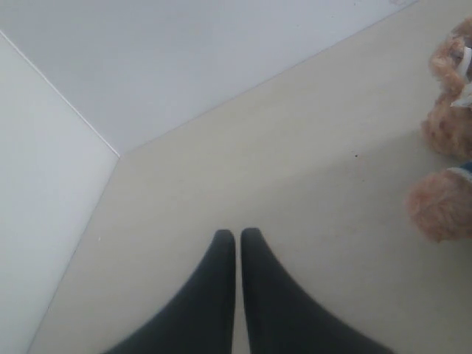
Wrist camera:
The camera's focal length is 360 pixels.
Give the distance from the end effector fingertips to the teddy bear at (447,133). A rough figure will do.
248 mm
